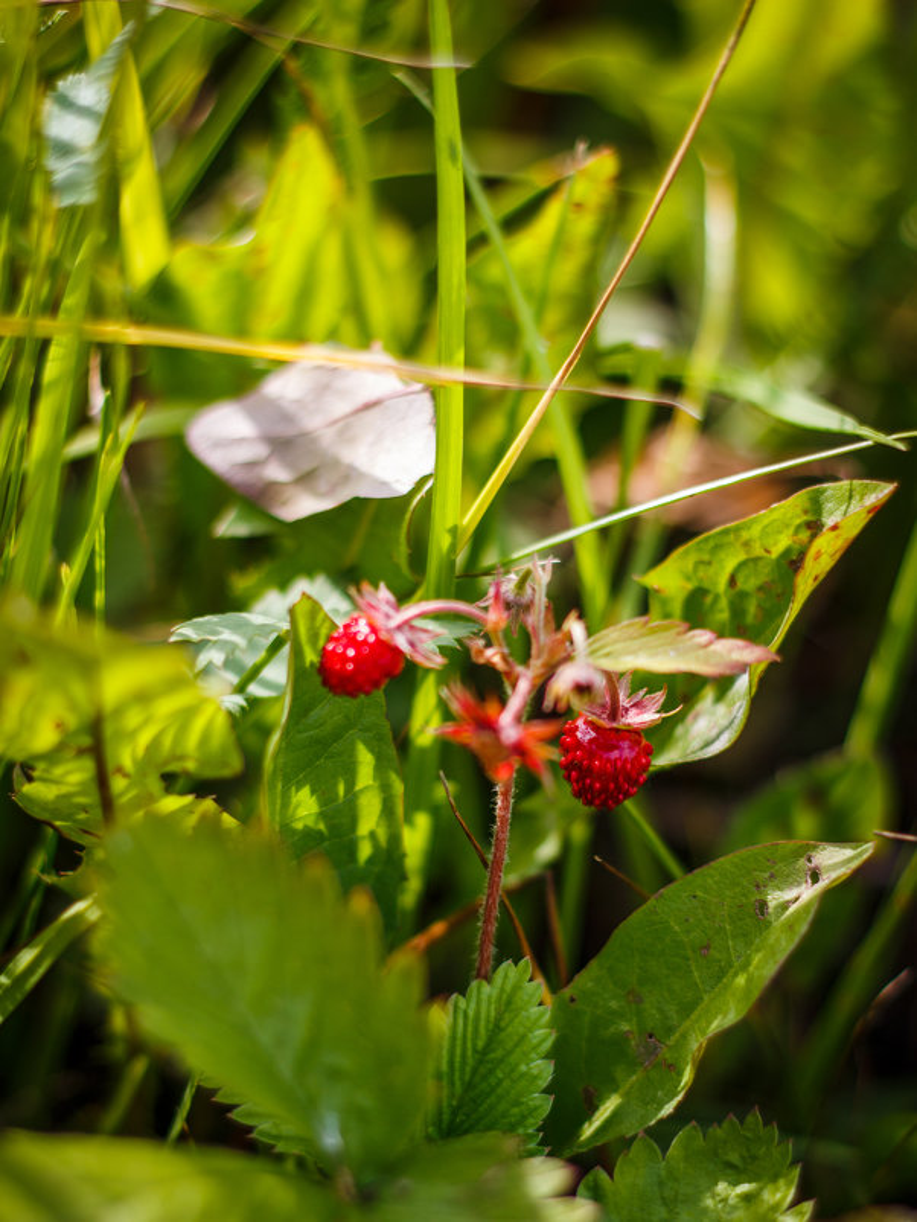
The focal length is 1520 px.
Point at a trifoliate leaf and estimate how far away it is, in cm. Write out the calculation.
Location: (270, 988)
Endpoints: (121, 832), (413, 1143)
Apparent size = √((413 − 121)² + (1143 − 832)²) = 427 px
Real size ≈ 3.7 cm
Depth = focal length × real size / apparent size = 1520 × 3.7 / 427 = 13.2 cm
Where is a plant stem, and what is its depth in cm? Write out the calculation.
Location: (495, 876)
Endpoints: (482, 978), (511, 776)
Apparent size = √((511 − 482)² + (978 − 776)²) = 204 px
Real size ≈ 2.1 cm
Depth = focal length × real size / apparent size = 1520 × 2.1 / 204 = 15.6 cm
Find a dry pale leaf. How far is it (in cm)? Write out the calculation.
Location: (317, 438)
Endpoints: (192, 447), (433, 428)
Apparent size = √((433 − 192)² + (447 − 428)²) = 242 px
Real size ≈ 3.0 cm
Depth = focal length × real size / apparent size = 1520 × 3.0 / 242 = 18.8 cm
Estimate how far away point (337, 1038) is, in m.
0.13
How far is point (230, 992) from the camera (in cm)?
12.9
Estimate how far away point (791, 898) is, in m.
0.16
